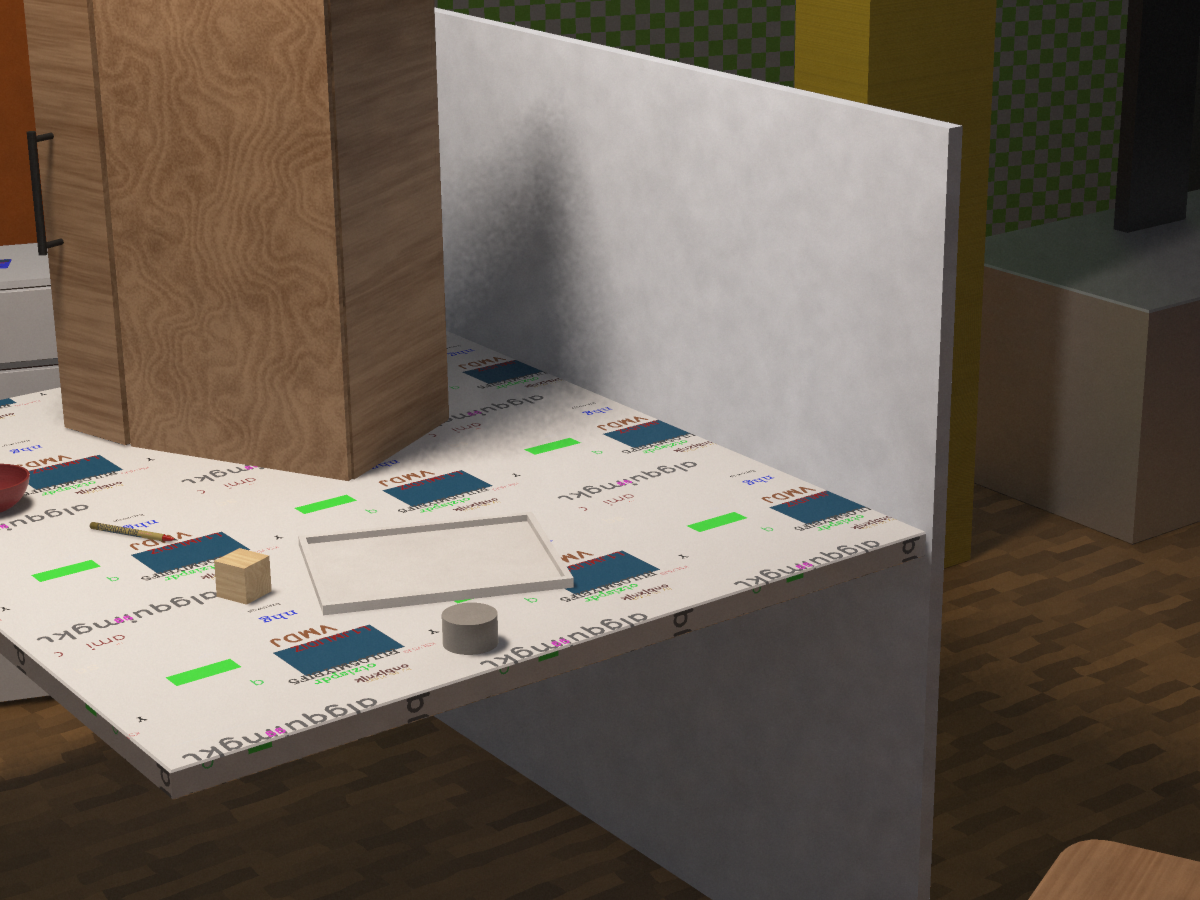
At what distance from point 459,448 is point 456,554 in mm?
350

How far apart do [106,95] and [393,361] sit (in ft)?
1.51

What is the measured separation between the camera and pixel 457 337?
10.746 ft

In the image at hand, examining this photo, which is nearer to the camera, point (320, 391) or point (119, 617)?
point (119, 617)

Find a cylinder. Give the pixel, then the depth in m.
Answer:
(470, 628), 2.259 m

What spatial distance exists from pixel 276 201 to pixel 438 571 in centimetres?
49.9

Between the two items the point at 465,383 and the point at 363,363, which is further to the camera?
the point at 465,383

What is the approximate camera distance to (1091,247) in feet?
14.65

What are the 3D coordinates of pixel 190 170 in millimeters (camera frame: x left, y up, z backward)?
(479, 327, -2686)

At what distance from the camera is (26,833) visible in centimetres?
325.1

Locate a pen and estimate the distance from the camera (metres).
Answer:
(130, 532), 2.570 metres

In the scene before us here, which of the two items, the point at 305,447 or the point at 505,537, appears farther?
the point at 305,447

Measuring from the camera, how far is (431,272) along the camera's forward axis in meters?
2.84

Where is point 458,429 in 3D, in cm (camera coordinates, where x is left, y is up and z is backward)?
(17.9, 2.6, -290.2)

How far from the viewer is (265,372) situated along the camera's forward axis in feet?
8.96

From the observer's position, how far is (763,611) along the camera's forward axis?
2.83 m

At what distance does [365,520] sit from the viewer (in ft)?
8.57

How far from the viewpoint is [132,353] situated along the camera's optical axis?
9.215ft

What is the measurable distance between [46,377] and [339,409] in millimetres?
1063
